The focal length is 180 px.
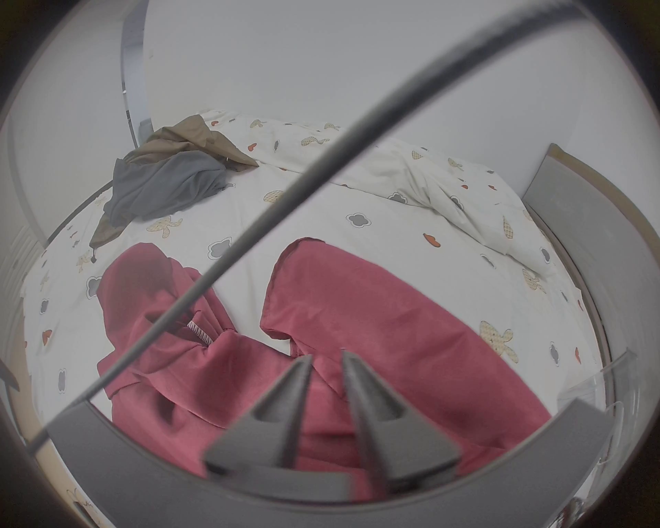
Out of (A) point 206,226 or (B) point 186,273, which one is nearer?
(B) point 186,273

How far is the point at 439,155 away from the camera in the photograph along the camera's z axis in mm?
639

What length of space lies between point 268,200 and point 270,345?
0.294 m

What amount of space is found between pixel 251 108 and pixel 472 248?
4.067 feet

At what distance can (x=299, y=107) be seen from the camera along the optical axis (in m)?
0.731

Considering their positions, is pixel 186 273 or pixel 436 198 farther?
pixel 436 198

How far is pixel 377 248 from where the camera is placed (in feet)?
0.925

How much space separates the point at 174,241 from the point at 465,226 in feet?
1.928

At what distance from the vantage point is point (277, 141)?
1.760 ft

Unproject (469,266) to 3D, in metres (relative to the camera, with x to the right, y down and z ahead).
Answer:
(0.254, 0.005, 0.273)

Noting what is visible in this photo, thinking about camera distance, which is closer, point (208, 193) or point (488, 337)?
point (488, 337)

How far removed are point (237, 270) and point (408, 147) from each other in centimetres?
73.0

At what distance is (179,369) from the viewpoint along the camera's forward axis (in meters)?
0.075

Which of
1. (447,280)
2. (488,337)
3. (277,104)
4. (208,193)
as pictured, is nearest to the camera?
(488,337)

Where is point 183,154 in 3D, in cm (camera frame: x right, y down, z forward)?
(-31.8, -23.7, 27.9)

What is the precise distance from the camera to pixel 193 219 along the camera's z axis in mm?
295

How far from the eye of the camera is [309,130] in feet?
1.882

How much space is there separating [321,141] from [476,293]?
0.538 meters

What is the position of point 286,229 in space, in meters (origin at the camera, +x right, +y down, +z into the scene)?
(-0.073, -0.058, 0.293)

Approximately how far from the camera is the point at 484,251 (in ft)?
1.023

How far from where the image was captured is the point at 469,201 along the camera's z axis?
0.336 metres

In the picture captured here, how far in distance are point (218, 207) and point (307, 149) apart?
30.9 cm

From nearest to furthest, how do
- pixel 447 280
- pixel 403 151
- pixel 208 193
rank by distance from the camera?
pixel 447 280, pixel 208 193, pixel 403 151
